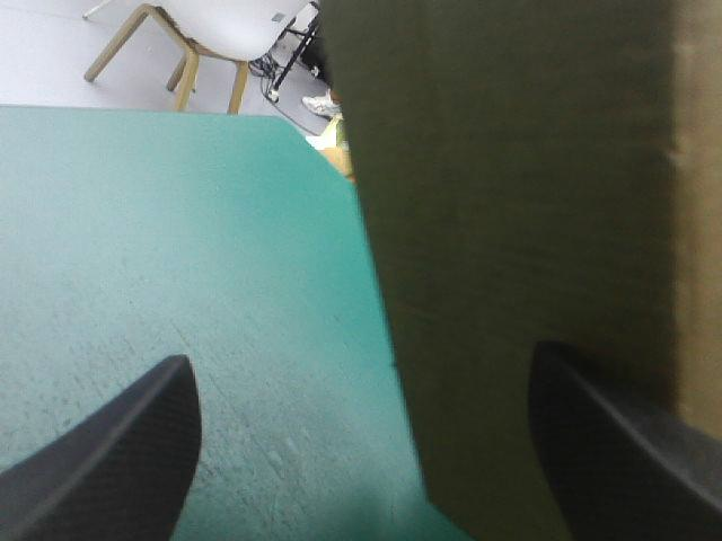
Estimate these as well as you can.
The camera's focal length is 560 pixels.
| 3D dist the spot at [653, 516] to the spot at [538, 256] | 54 millimeters. |
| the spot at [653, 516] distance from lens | 74 millimeters. |
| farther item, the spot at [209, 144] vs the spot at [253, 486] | The spot at [209, 144]. |
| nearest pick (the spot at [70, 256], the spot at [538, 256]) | The spot at [538, 256]. |
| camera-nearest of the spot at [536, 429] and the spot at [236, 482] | The spot at [536, 429]. |
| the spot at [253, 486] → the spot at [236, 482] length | 13 millimeters. |
